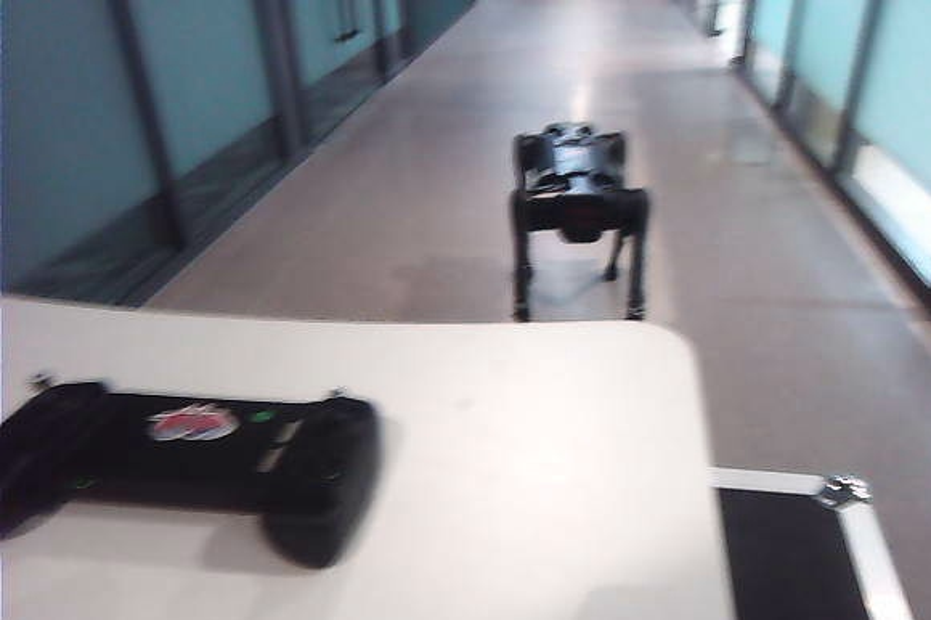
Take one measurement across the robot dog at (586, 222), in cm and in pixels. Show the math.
Physical span: about 29.6 cm
Edges: (511, 222), (647, 222)
Span in the image = 647 - 511 = 136 px
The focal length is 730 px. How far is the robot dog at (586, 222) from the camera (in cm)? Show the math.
Distance = focal length * physical span / span in the image = 730 * 29.6 / 136 = 158.9 cm
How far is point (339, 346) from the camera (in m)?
0.552
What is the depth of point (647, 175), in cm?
297.8
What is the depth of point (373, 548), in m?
0.383
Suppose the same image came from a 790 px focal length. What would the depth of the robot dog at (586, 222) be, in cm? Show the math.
Distance = focal length * physical span / span in the image = 790 * 29.6 / 136 = 171.9 cm
